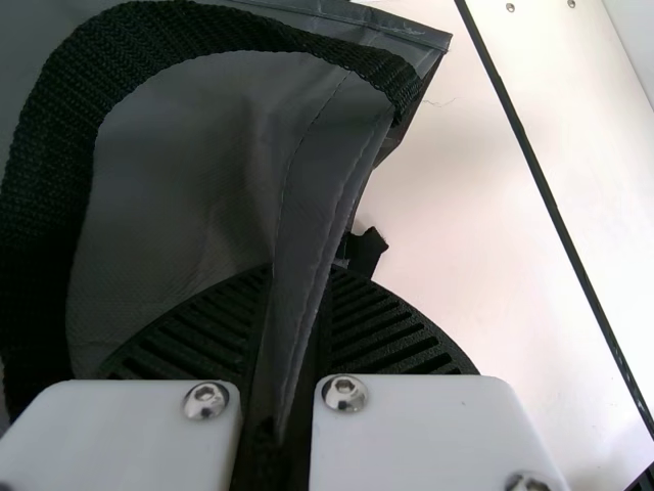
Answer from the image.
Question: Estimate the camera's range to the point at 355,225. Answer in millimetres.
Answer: 362 millimetres or so.

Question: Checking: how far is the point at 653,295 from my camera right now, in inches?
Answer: Somewhere near 20.1 inches.

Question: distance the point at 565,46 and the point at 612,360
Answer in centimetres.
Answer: Estimated: 41.8 centimetres.

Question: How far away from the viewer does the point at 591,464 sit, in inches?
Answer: Roughly 16.1 inches.

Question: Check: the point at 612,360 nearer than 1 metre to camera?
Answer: Yes

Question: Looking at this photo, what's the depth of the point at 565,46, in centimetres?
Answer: That's 54.9 centimetres.

